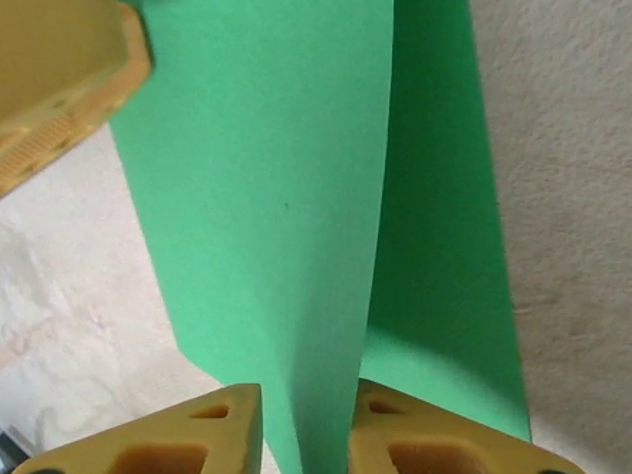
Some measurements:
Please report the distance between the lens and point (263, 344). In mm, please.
Around 135 mm.
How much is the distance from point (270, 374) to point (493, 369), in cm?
Estimated: 6.2 cm.
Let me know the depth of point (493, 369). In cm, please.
About 9.2 cm.
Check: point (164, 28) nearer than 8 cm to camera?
nope
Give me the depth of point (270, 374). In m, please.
Roughly 0.138 m.
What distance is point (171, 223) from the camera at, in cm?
Close to 14.0 cm.
